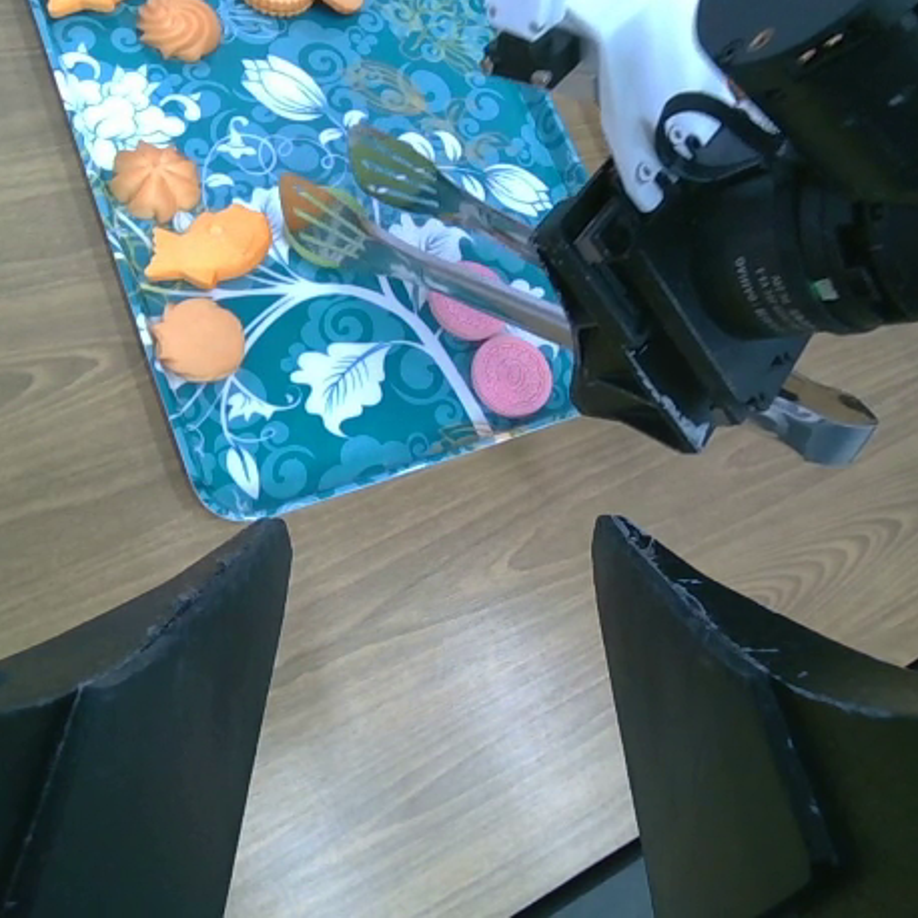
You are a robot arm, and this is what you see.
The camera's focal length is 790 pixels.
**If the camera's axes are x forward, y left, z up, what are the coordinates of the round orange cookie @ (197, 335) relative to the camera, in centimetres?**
(34.9, 11.2, 4.8)

